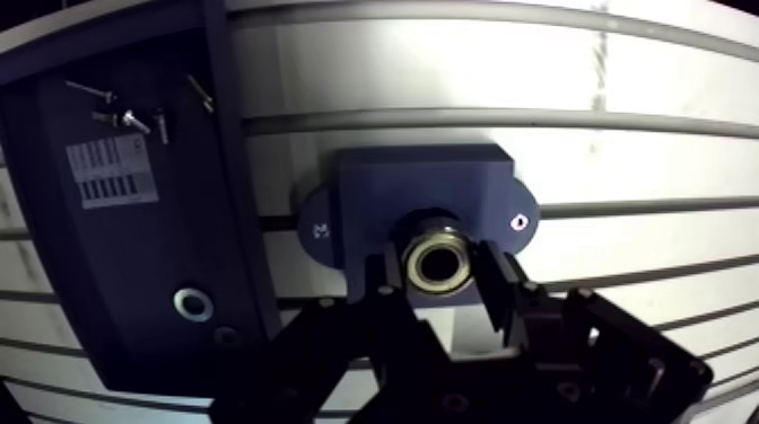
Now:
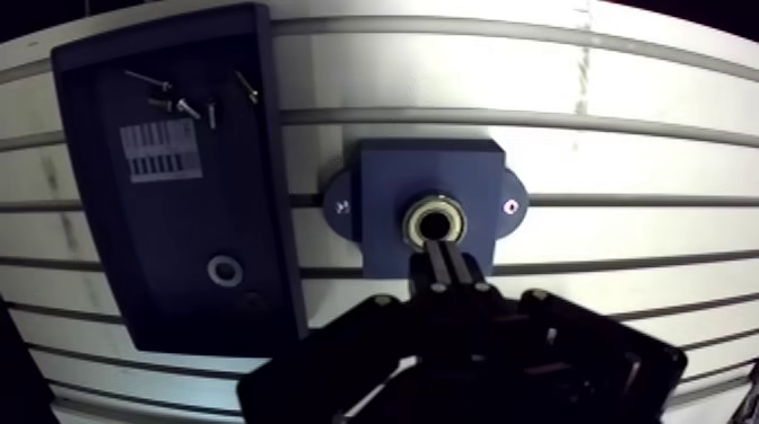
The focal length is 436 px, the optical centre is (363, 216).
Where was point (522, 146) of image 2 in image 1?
[531, 149]
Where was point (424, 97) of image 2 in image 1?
[412, 97]
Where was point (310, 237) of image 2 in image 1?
[285, 264]
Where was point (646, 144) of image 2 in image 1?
[669, 143]
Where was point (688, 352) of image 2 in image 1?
[709, 362]
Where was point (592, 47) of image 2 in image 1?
[608, 32]
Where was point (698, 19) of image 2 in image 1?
[722, 0]
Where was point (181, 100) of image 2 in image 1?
[127, 113]
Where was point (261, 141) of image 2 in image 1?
[221, 156]
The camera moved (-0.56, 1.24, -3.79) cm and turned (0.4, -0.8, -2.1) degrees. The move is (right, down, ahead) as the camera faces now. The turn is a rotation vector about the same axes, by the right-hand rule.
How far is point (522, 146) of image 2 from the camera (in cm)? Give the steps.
In image 1: (531, 149)
Lens distortion: too large to triangulate
Depth by eye ≈ 23.5 cm
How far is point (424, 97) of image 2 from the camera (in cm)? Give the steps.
In image 1: (412, 97)
Lens distortion: small
Without the rotation = (412, 97) rotated by (-0.4, 0.8, 2.1) degrees = (422, 102)
Shift in y = 102 - 97 = 5 px, too small to triangulate
Depth by eye ≈ 22.4 cm
